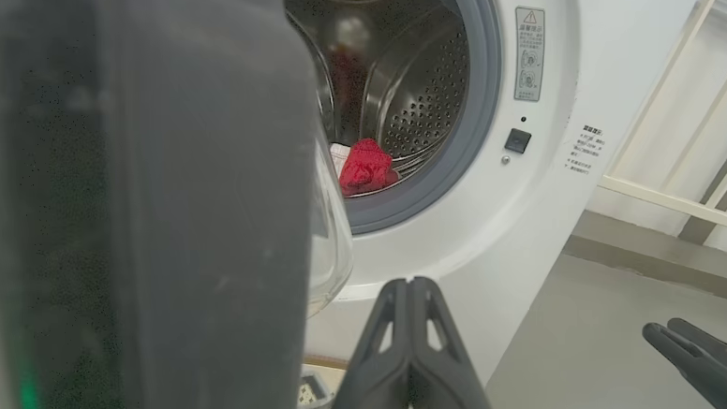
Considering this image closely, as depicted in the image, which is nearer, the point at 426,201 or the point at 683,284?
the point at 426,201

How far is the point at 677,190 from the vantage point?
1420mm

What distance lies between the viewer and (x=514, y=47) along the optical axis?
15.94 inches

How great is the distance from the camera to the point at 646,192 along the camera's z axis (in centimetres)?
138.6

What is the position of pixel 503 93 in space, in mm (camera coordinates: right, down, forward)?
(131, -103, 424)

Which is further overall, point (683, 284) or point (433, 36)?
point (683, 284)

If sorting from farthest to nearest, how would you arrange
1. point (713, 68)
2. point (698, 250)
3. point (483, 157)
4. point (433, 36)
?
point (698, 250) → point (713, 68) → point (433, 36) → point (483, 157)

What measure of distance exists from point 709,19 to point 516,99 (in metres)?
1.15

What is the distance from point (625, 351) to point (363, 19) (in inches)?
35.32

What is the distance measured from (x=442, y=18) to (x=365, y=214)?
0.39 metres

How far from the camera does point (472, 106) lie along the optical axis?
1.399 ft

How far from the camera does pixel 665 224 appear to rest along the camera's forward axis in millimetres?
1556

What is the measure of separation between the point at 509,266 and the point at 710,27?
118.2 cm

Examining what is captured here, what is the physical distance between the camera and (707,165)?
4.516 feet

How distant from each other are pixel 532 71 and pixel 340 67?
0.40 meters

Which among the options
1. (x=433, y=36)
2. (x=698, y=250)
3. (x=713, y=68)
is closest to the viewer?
(x=433, y=36)

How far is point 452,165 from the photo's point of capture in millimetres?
452

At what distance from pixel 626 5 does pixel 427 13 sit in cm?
37.5

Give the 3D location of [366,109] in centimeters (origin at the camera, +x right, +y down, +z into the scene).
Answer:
(0.8, -15.3, 77.4)

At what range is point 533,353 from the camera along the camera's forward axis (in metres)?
0.88

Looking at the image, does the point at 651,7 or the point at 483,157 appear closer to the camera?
the point at 651,7

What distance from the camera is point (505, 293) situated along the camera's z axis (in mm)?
497

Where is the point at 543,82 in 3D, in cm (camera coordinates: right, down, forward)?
(16.7, -11.2, 41.5)
